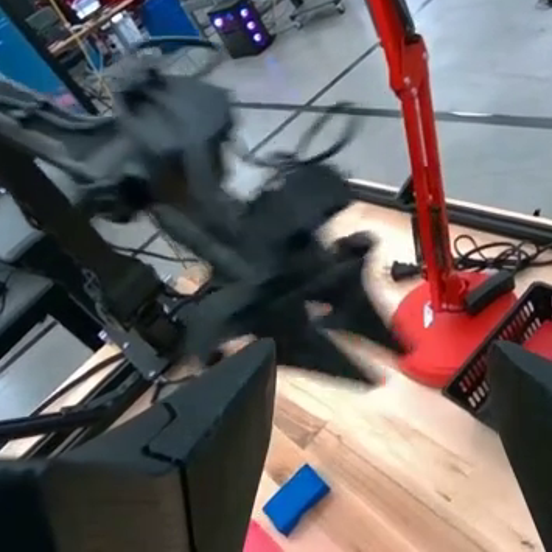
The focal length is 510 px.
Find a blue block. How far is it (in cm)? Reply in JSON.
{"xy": [302, 490], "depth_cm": 49.9}
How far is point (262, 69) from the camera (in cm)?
474.0
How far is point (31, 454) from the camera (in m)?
0.704
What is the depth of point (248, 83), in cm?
459.3
